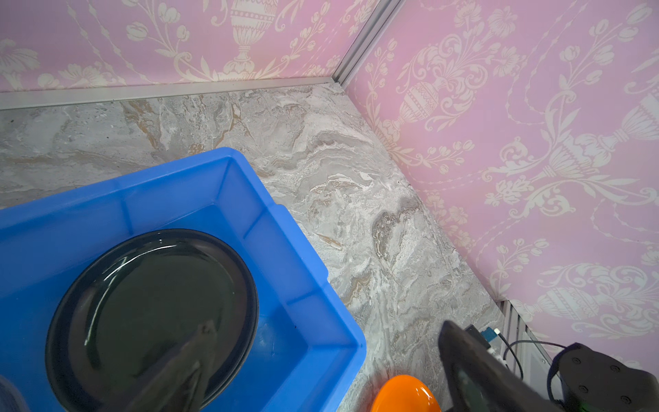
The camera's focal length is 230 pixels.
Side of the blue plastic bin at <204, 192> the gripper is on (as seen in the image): right
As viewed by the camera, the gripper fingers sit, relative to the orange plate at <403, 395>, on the left.
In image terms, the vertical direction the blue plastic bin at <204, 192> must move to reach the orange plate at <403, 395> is down.
